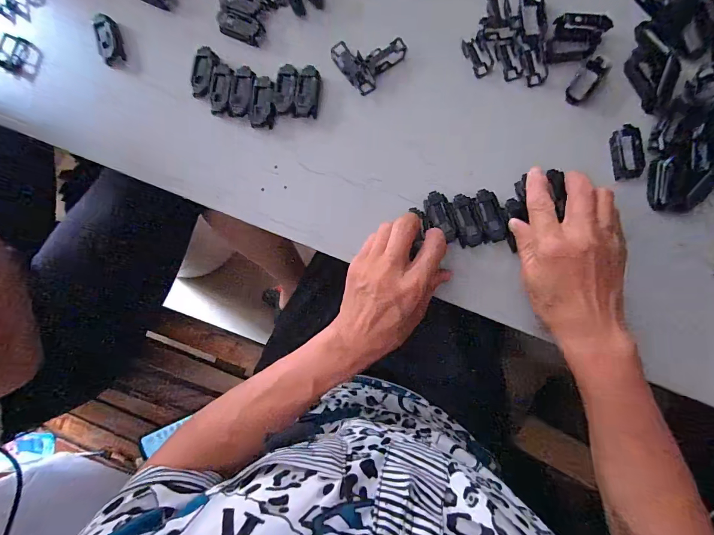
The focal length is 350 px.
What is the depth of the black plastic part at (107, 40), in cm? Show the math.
Opposite edges: (101, 13), (113, 67)
Actual size ≈ 5.8 cm
Size in the image = sqrt((113 - 101)^2 + (67 - 13)^2) = 55 px
Depth = focal length * actual size / size in the image = 350 * 5.8 / 55 = 36.9 cm
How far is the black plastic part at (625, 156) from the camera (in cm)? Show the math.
Opposite edges: (624, 124), (633, 179)
Actual size ≈ 5.2 cm
Size in the image = sqrt((633 - 624)^2 + (179 - 124)^2) = 56 px
Depth = focal length * actual size / size in the image = 350 * 5.2 / 56 = 32.5 cm
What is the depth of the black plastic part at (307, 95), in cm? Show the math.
Opposite edges: (311, 65), (304, 118)
Actual size ≈ 5.3 cm
Size in the image = sqrt((311 - 304)^2 + (118 - 65)^2) = 53 px
Depth = focal length * actual size / size in the image = 350 * 5.3 / 53 = 35.0 cm
